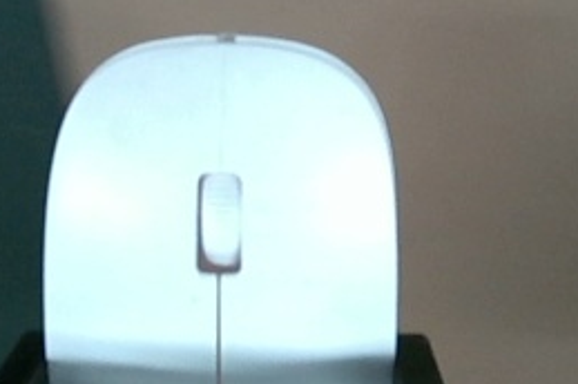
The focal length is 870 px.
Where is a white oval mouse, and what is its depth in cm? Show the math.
Pixel: (222, 262)
Endpoints: (45, 319), (396, 319)
Span in pixels = 396 − 45 = 351 px
Physical span ≈ 5.9 cm
Distance from the camera = focal length × physical span ÷ span in pixels = 870 × 5.9 ÷ 351 = 14.6 cm
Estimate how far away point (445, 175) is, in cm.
31.0
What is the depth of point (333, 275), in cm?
14.3
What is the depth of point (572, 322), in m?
0.316
